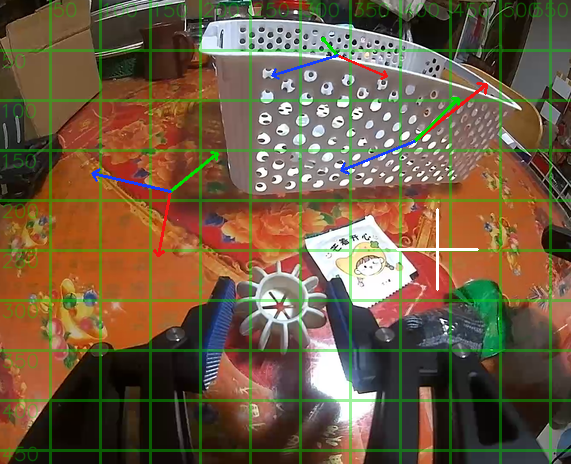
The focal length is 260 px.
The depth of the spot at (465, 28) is one thousand two hundred forty-nine millimetres.
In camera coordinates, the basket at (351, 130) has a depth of one hundred sixty-four millimetres.
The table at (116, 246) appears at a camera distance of one hundred seventy-five millimetres.
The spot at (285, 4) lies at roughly four hundred twenty-eight millimetres from the camera.
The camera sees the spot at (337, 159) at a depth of one hundred eighty-four millimetres.
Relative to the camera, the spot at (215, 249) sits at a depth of one hundred eighty-five millimetres.
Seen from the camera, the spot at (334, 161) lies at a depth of one hundred eighty-four millimetres.
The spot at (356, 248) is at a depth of one hundred eighty-four millimetres.
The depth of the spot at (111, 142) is two hundred fifty-eight millimetres.
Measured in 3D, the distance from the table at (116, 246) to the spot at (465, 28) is two thousand five hundred twenty-nine millimetres.
